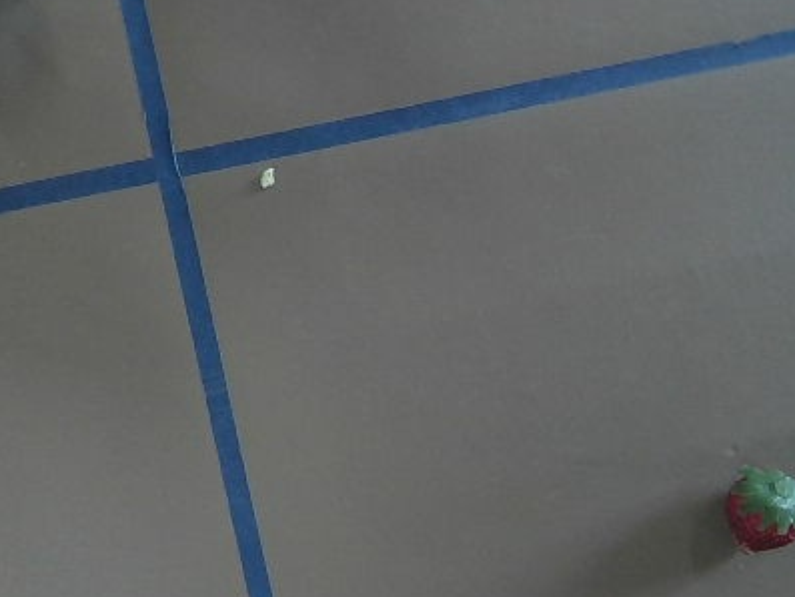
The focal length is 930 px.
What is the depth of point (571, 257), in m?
0.38
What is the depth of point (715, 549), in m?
0.39
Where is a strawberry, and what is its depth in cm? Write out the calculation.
Location: (767, 507)
Edge pixels: (759, 468), (775, 548)
Span in pixels = √((775 - 759)² + (548 - 468)²) = 82 px
Real span ≈ 3.2 cm
Distance = focal length · real span / span in pixels = 930 · 3.2 / 82 = 36.3 cm
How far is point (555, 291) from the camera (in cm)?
38.1
